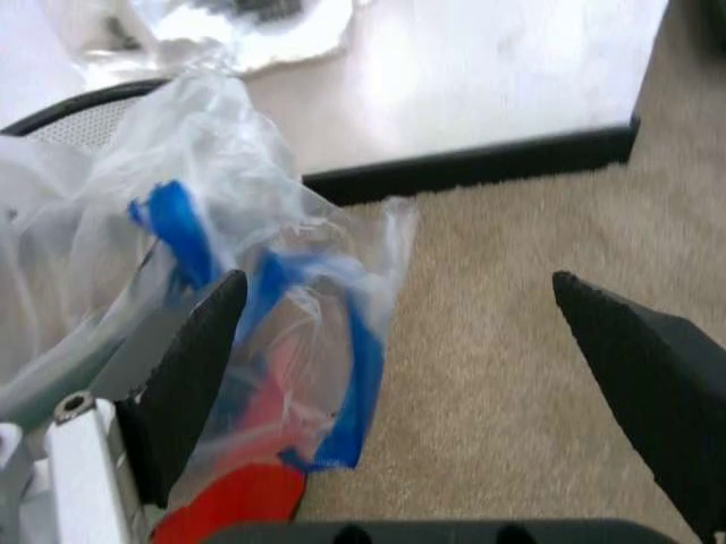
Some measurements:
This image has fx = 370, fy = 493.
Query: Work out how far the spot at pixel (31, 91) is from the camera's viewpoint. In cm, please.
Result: 47.7
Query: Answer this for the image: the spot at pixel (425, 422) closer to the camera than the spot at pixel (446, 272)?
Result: yes
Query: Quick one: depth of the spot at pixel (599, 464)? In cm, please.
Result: 33.4
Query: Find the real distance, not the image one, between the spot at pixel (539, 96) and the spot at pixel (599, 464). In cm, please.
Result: 33.7
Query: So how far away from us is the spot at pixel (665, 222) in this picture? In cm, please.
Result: 46.0
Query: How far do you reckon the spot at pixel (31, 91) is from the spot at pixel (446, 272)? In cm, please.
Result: 57.1
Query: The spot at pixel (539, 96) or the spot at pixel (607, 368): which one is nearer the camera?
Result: spot at pixel (607, 368)
